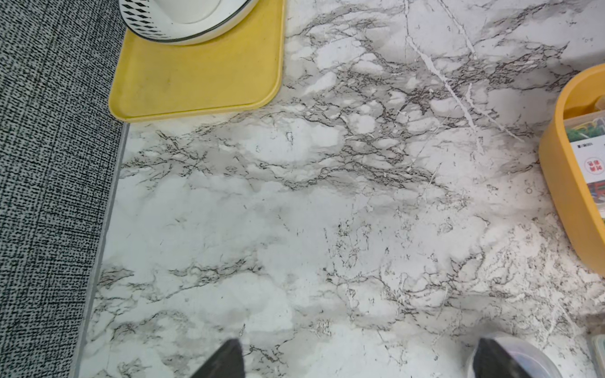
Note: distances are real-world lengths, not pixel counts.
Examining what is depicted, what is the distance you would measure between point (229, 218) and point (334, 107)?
15.5 cm

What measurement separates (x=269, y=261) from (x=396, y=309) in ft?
0.412

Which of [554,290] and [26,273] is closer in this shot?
[554,290]

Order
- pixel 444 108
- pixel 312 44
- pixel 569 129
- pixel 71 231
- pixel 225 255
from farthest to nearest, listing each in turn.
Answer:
pixel 71 231, pixel 312 44, pixel 225 255, pixel 444 108, pixel 569 129

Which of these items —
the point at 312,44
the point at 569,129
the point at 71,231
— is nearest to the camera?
the point at 569,129

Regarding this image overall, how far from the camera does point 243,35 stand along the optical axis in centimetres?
38.3

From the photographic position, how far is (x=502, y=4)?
292 mm

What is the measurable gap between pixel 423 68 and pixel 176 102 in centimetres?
28.8

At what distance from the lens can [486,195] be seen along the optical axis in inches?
9.81

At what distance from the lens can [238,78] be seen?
368mm

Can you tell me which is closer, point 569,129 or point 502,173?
point 569,129

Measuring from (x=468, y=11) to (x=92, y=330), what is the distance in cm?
50.1

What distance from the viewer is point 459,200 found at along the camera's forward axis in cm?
25.6

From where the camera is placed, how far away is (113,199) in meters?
0.384

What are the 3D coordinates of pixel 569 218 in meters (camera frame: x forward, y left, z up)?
(0.201, -0.208, -0.021)

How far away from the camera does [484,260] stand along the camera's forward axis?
237mm

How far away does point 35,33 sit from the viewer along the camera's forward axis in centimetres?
38.8

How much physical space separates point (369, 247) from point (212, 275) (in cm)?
15.7

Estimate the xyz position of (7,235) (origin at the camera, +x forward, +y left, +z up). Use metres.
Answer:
(0.354, 0.285, -0.042)

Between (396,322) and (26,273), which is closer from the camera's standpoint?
(396,322)

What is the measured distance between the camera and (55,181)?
39.5 centimetres

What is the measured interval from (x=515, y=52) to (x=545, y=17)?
5.2 cm

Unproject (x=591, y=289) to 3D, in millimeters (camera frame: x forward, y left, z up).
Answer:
(206, -233, -77)
